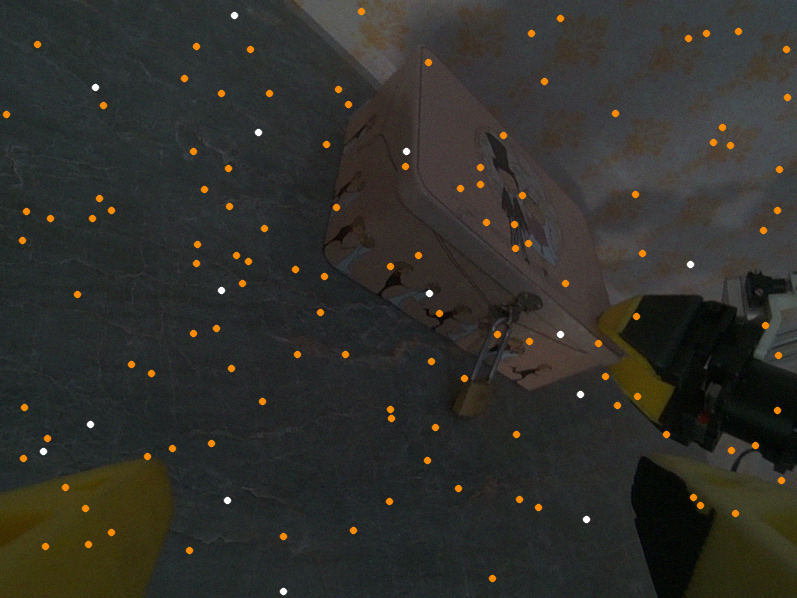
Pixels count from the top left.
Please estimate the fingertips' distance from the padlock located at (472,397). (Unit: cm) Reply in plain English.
From the fingertips, the distance to the padlock located at (472,397) comes to 25.2 centimetres.
